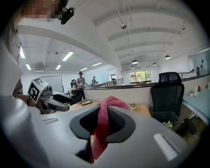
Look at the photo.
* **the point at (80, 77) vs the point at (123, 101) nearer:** The point at (123, 101).
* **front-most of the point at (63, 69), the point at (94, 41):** The point at (94, 41).
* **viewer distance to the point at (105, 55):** 2.23 m.
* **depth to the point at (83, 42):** 1.04 m.
